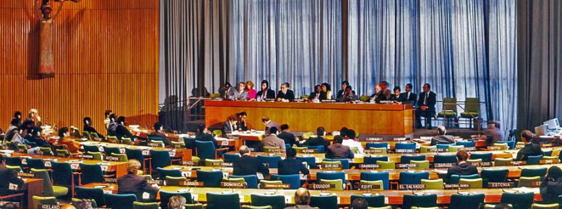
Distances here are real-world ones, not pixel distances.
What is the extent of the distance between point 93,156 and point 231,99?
7489 mm

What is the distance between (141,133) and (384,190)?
369 inches

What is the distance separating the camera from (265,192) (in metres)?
8.78

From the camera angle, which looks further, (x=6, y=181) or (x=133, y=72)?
(x=133, y=72)

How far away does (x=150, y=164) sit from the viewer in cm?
1330

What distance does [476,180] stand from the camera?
31.1 feet

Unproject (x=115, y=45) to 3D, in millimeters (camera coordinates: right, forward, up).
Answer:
(-4602, 21095, 1642)

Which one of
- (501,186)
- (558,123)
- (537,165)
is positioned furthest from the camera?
(558,123)

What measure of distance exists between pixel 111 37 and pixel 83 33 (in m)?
0.77

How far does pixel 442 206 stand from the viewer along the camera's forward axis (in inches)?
344

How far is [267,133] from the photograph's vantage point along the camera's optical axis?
48.2 ft

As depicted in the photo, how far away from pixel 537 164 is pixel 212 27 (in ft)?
41.6

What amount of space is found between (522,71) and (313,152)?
28.0ft

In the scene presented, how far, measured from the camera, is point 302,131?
1884 centimetres

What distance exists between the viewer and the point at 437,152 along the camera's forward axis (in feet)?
42.9

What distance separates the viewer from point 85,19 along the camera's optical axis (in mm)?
20715

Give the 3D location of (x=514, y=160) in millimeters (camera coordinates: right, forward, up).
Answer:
(3568, 11805, -857)

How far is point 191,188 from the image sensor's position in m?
9.31

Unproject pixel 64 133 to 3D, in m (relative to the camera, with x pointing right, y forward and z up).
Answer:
(-4.62, 16.08, -0.62)

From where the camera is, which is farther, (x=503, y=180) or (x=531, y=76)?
(x=531, y=76)

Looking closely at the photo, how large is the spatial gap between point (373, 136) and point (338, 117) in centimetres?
99

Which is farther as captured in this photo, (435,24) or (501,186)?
(435,24)

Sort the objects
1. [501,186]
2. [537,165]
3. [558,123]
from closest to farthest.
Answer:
[501,186]
[537,165]
[558,123]
